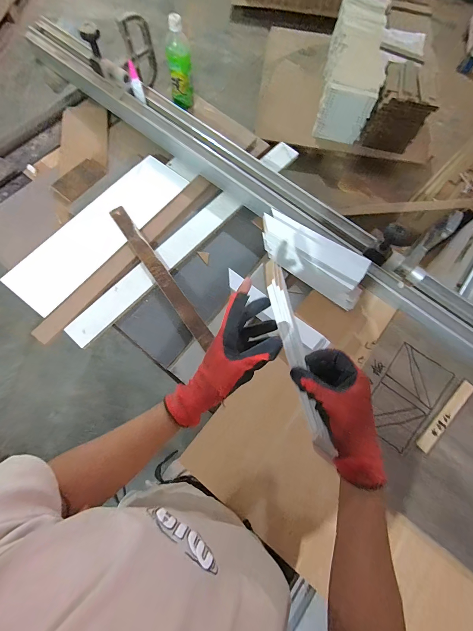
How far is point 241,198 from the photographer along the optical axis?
0.749 m

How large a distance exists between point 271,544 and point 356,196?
61.94 inches

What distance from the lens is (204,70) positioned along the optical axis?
2048 millimetres

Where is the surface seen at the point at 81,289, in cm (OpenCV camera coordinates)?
(-36.3, -6.1, 66.6)

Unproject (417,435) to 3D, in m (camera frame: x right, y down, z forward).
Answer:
(0.359, 0.237, 0.561)

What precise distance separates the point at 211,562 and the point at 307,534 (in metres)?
0.355

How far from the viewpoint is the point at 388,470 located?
550 mm

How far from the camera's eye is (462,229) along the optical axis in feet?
4.455

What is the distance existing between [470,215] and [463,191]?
2.331ft

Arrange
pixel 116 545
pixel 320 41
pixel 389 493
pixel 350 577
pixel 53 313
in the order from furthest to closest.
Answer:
pixel 320 41, pixel 53 313, pixel 389 493, pixel 350 577, pixel 116 545

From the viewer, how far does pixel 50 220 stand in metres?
0.712

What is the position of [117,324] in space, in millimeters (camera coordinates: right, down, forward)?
(-277, 22, 662)

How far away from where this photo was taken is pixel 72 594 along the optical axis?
16.2 cm

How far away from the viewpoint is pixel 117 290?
26.51 inches

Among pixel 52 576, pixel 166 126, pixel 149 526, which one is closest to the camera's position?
pixel 52 576

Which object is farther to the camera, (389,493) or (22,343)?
(22,343)

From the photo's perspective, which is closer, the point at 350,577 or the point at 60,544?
the point at 60,544

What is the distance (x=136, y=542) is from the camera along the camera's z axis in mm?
203

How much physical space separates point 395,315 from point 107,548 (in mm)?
657

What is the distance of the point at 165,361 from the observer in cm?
64.1

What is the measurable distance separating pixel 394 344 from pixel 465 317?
153 millimetres

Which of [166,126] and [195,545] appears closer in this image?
[195,545]

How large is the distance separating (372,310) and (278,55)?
2237 millimetres
